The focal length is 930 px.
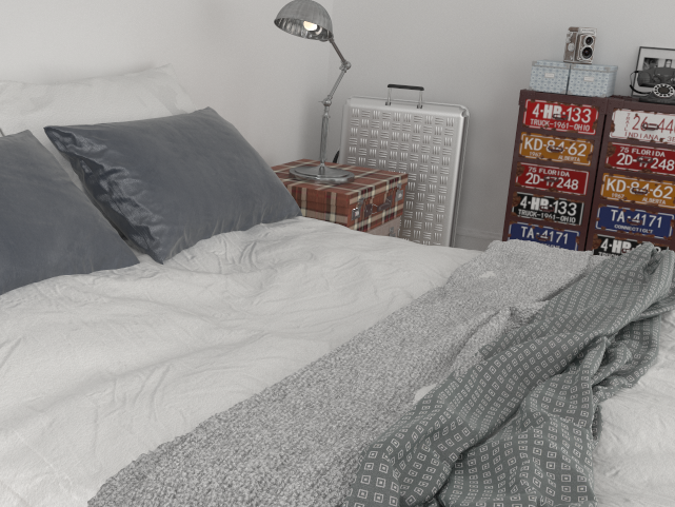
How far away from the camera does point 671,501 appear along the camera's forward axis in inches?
58.3

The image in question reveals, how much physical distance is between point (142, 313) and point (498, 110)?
292 cm

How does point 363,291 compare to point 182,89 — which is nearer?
point 363,291

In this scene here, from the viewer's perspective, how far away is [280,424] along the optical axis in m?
1.49

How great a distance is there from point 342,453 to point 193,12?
8.59ft

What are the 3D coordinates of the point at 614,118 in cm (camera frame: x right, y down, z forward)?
(118, -58, 407)

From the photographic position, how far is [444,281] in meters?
2.47

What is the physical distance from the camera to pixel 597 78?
408 cm

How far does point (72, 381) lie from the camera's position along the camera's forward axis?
1715 mm

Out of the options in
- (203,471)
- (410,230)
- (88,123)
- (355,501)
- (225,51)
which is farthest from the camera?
(410,230)

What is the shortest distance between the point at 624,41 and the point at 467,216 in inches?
43.0

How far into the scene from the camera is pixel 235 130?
3060mm

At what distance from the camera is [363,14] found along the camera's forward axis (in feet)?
15.5

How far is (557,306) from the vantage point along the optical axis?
2291 mm

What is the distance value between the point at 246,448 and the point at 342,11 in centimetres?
371

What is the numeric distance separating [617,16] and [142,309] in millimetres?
3018

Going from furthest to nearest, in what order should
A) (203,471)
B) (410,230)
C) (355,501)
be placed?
(410,230) → (203,471) → (355,501)

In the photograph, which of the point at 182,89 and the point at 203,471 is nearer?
the point at 203,471

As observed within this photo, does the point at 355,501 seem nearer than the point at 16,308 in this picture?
Yes

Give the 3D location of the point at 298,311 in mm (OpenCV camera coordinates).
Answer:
(-95, 141, 2267)

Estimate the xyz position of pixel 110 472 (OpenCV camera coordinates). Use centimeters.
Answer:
(-35, 34, 143)

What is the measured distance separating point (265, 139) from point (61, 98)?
1782mm

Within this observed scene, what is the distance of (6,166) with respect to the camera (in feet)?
6.94
